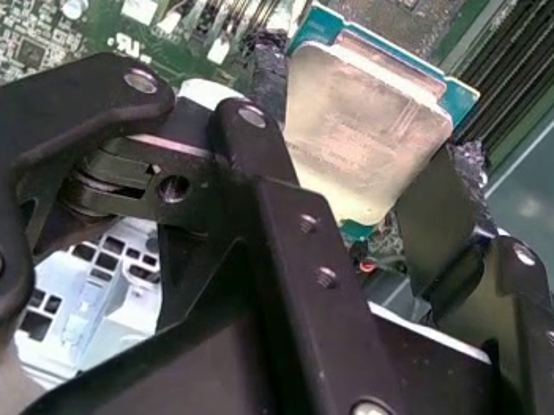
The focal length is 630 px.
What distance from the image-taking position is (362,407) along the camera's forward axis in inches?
2.53

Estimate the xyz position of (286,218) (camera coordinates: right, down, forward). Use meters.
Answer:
(0.001, 0.001, 0.085)

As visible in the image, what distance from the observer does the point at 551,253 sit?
0.819ft

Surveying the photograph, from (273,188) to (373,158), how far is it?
0.214 ft

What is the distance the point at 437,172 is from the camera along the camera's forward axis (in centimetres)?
14.6

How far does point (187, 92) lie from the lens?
0.121 meters

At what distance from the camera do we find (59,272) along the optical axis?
0.328 m

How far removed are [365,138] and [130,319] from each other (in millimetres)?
163

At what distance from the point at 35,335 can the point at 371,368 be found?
261 millimetres

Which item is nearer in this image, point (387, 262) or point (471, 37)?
point (471, 37)

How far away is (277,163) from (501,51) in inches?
8.04

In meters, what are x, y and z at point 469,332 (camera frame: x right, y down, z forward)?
(0.033, 0.022, 0.108)

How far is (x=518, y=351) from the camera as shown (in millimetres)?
88

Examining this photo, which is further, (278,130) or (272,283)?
(278,130)

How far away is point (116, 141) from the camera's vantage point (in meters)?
0.098

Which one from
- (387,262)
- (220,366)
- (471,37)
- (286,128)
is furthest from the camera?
(387,262)

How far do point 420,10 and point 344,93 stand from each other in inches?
5.47

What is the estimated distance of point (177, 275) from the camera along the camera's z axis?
0.349ft

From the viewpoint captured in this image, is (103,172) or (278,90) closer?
(103,172)

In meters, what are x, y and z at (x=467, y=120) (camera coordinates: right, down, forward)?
(0.089, -0.040, 0.287)

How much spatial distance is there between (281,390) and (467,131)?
0.248 m

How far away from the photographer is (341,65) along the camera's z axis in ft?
0.447

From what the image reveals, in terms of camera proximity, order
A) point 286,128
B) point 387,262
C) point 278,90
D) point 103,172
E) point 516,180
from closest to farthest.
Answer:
point 103,172 < point 278,90 < point 286,128 < point 516,180 < point 387,262
